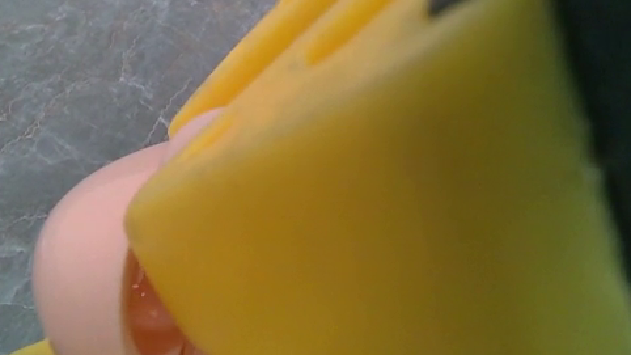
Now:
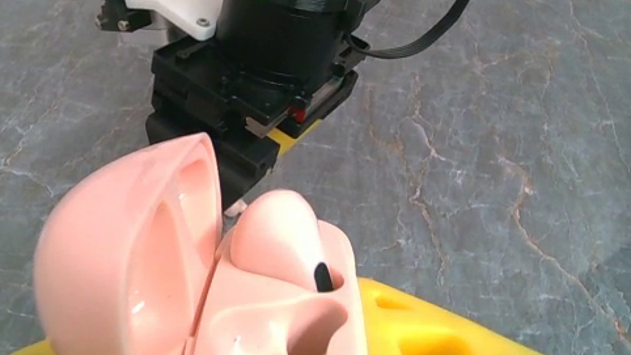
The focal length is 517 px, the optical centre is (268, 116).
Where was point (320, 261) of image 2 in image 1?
moved
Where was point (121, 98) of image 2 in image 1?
[109, 148]
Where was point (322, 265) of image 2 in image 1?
moved
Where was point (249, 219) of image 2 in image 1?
moved
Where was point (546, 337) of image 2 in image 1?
out of view
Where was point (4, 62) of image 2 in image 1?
out of view
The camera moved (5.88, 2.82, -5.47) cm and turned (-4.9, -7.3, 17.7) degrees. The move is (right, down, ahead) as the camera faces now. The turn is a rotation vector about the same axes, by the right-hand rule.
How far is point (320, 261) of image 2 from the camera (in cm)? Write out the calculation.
Match in image 1: it moved, so can't triangulate
Depth by eye ≈ 7.2 cm
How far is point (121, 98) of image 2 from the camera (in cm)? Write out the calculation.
Match in image 1: (109, 148)
Lens distortion: small
Without the rotation = (109, 148) rotated by (4.9, 7.3, -17.7) degrees = (188, 139)
Disparity in x = 188 - 121 = 67 px
Pixels from centre = 188 - 268 = -80 px
Depth = (focal length * move right - pixels from centre * move ahead) / disparity = (517 * 5.88 - (-80) * (-5.47)) / 67 = (3039.96 - 437.6) / 67 = 2602.36 / 67 = 38.8 cm
